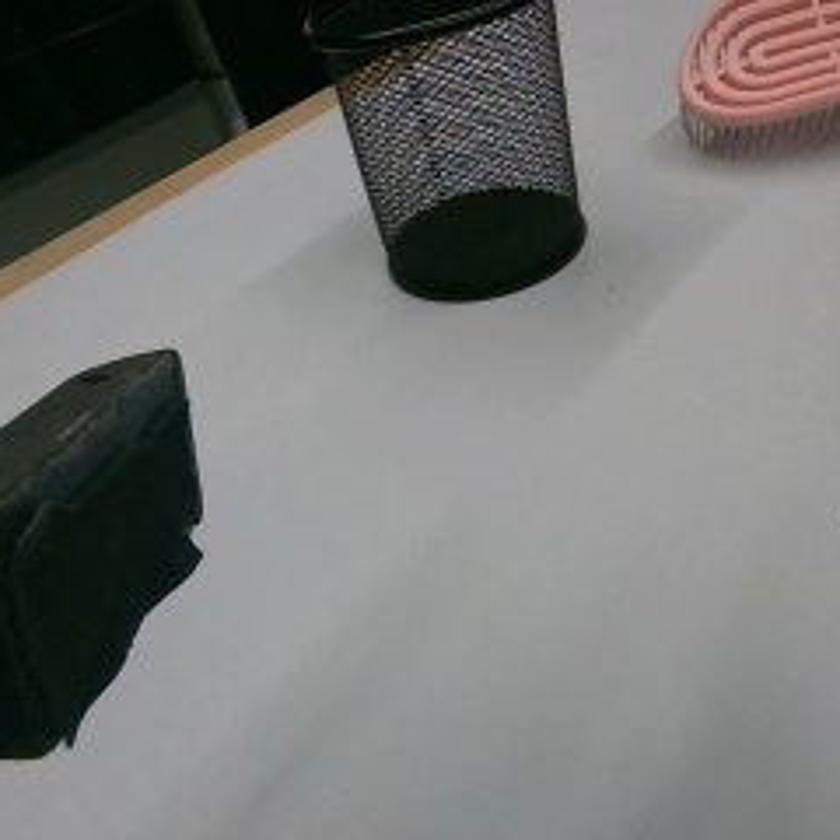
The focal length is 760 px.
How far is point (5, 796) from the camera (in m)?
0.175
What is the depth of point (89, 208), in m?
1.702
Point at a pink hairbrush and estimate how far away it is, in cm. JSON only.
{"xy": [806, 71], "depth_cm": 32.4}
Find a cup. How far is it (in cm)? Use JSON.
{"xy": [446, 68], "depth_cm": 23.7}
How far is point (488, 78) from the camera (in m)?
0.242
